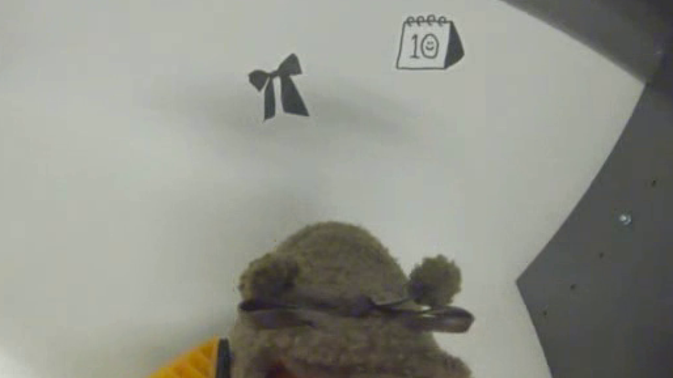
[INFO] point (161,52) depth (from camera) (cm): 24
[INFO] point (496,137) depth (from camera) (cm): 26
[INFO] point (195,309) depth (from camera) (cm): 19
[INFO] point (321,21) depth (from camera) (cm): 23
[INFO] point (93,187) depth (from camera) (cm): 24
